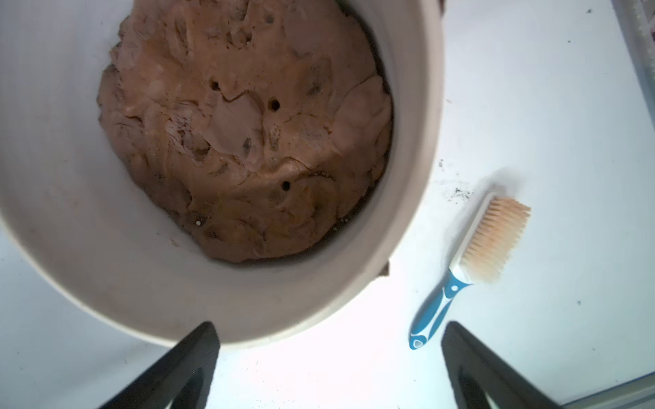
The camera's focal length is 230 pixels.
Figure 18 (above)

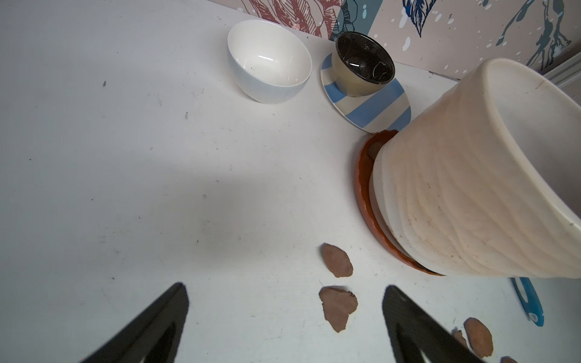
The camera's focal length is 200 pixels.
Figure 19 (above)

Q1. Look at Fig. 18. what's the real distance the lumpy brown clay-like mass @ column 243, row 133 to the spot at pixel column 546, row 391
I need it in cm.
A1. 42.9 cm

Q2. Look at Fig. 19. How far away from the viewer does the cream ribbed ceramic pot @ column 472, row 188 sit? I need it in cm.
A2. 17.6 cm

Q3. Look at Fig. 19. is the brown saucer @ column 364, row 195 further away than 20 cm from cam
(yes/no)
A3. yes

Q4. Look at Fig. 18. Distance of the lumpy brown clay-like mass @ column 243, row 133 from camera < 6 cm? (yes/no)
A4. no

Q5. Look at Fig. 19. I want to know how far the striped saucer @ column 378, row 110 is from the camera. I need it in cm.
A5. 39.2 cm

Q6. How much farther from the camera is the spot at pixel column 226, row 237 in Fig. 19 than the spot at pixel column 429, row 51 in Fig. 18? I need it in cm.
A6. 14.9 cm

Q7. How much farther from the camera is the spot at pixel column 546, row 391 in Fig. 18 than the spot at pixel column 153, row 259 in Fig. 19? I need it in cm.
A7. 8.2 cm

